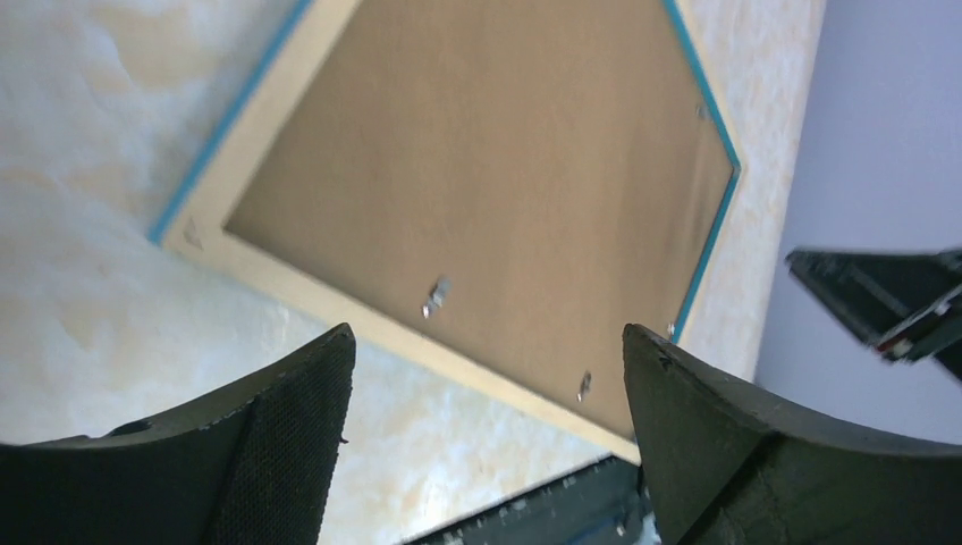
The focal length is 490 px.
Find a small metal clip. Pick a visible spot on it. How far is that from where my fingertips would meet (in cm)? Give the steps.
Where the fingertips would meet: pixel (489, 336), depth: about 14.9 cm
Small metal clip: pixel (442, 286), depth: about 27.8 cm
Forward = object depth - fingertip depth = 27.8 - 14.9 = 12.9 cm
Right of the fingertips: about -2.6 cm
Down from the fingertips: about -1.1 cm
Total distance = sqrt(forward^2 + right^2 + down^2) = sqrt(12.9^2 + (-2.6)^2 + (-1.1)^2) = 13.2 cm
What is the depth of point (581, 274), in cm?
37.2
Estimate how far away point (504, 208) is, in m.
0.302
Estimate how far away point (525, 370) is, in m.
0.345
